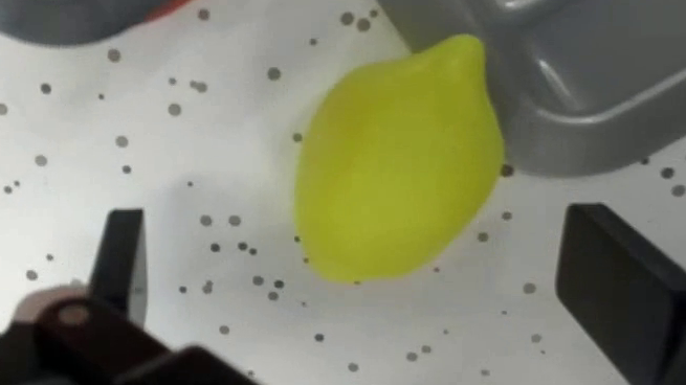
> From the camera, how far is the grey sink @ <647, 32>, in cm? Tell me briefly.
Maybe 18.3 centimetres.
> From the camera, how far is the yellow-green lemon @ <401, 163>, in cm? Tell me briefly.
Maybe 15.3 centimetres.
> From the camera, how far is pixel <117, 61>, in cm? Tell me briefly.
Maybe 17.9 centimetres.
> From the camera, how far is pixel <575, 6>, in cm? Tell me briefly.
Maybe 18.0 centimetres.
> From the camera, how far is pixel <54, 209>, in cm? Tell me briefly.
Maybe 19.5 centimetres.
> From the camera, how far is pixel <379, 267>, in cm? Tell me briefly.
Maybe 16.5 centimetres.
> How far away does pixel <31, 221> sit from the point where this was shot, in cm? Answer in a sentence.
Pixel <31, 221> sits about 19.6 centimetres away.
